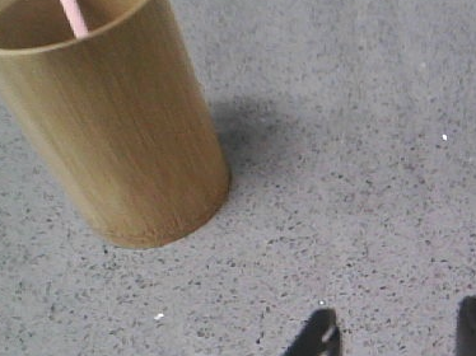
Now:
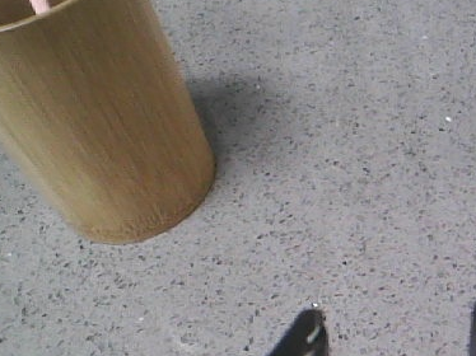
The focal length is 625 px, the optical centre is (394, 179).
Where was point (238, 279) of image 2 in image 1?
[250, 279]
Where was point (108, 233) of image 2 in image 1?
[131, 238]
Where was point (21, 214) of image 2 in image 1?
[49, 222]
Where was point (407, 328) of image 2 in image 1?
[407, 323]
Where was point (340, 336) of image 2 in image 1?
[345, 330]
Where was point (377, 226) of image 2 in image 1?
[378, 233]
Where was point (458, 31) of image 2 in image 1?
[454, 59]
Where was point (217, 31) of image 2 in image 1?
[231, 59]
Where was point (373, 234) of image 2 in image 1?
[375, 239]
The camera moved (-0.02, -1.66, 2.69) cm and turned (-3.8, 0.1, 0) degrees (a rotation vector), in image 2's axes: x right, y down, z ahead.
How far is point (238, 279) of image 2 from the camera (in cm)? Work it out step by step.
Same point in image 1: (250, 279)
Lens distortion: small
Corrected for the turn = (250, 279) rotated by (3.8, -0.1, 0) degrees = (250, 237)
Parallax in y = 237 − 279 = -42 px
Pixels from centre = 237 − 179 = 58 px
Depth = (focal length × move down − pixels from centre × move ahead) ÷ parallax = (625 × (-1.66) − 58 × 2.69) ÷ (-42) = (-1037.5 − 156.02) ÷ (-42) = -1193.52 ÷ (-42) = 28.4 cm
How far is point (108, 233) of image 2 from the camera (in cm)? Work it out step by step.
Same point in image 1: (131, 238)
Lens distortion: small
Corrected for the turn = (131, 238) rotated by (3.8, -0.1, 0) degrees = (131, 196)
Parallax in y = 196 − 233 = -37 px
Pixels from centre = 196 − 179 = 17 px
Depth = (focal length × move down − pixels from centre × move ahead) ÷ parallax = (625 × (-1.66) − 17 × 2.69) ÷ (-37) = (-1037.5 − 45.73) ÷ (-37) = -1083.23 ÷ (-37) = 29.3 cm
